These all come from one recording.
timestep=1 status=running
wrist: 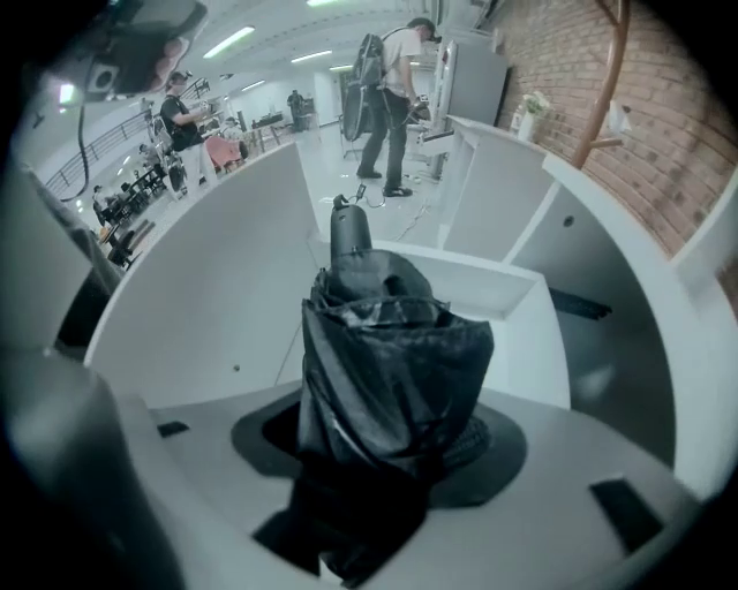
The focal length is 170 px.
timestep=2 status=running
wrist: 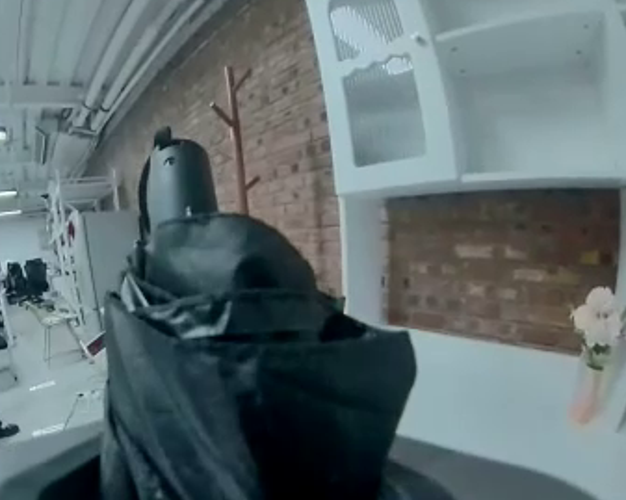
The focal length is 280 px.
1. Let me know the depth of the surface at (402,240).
Around 1.00 meters.
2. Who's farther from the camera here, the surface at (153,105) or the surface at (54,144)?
I'd go with the surface at (54,144).
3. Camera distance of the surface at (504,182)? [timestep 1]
Its depth is about 0.52 meters.
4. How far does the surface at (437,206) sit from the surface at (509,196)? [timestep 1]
About 0.94 meters, straight-line.
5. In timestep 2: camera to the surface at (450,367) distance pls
Somewhere near 0.80 meters.
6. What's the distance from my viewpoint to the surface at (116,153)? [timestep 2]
Maybe 2.47 meters.
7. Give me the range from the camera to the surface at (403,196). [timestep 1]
1.48 meters from the camera.
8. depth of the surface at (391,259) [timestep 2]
Estimated at 1.03 meters.
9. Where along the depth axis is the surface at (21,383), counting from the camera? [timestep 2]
The surface at (21,383) sits about 1.45 meters away.
